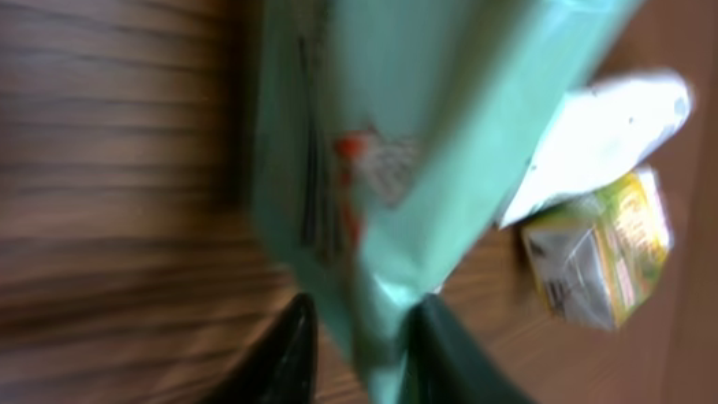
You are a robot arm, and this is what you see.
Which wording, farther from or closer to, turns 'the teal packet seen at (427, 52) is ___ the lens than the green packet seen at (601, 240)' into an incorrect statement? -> Farther from
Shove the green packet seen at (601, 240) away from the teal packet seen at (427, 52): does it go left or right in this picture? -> Right
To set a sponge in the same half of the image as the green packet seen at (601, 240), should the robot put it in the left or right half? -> Right
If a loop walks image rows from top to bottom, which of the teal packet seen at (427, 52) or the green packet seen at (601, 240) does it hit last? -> The green packet
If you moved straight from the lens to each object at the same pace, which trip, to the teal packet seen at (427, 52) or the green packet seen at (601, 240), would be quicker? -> The teal packet
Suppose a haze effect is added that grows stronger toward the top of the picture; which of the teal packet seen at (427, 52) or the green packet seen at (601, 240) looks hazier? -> The teal packet
